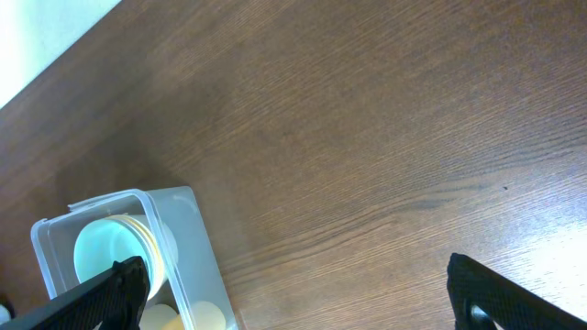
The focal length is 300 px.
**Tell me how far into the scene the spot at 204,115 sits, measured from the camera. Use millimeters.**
approx. 389 millimeters

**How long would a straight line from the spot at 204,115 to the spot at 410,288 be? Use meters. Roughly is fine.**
approx. 0.33 meters

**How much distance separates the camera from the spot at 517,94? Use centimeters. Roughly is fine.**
approx. 29 centimeters

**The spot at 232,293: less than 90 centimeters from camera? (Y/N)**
Y

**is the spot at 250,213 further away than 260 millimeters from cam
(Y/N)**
Y

